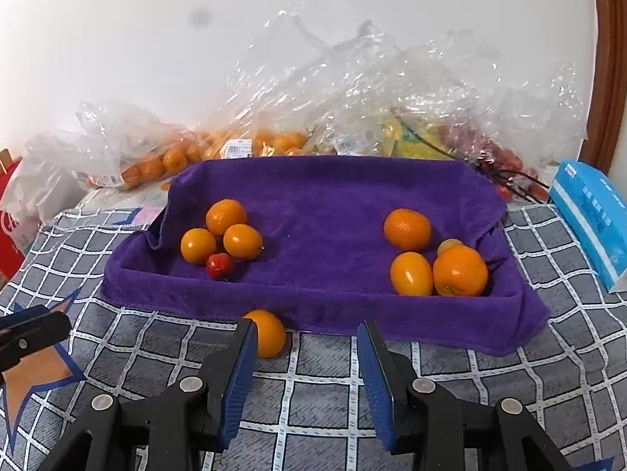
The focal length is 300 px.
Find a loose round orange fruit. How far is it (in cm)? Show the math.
Location: (266, 333)
Edge pixels: (260, 309), (276, 356)
Size in pixels = √((276 - 260)² + (356 - 309)²) = 50 px
Physical size ≈ 3.4 cm
Depth = focal length × physical size / size in pixels = 300 × 3.4 / 50 = 20.4 cm
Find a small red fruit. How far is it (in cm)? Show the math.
Location: (219, 265)
Edge pixels: (206, 272), (233, 259)
Size in pixels = √((233 - 206)² + (272 - 259)²) = 30 px
Physical size ≈ 2.6 cm
Depth = focal length × physical size / size in pixels = 300 × 2.6 / 30 = 26.0 cm
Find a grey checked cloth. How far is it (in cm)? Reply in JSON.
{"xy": [326, 457], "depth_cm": 14.8}
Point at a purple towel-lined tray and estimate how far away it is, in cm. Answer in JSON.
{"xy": [331, 309], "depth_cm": 19.9}
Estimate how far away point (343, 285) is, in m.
0.242
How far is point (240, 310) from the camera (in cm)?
21.6
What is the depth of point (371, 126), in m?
0.363
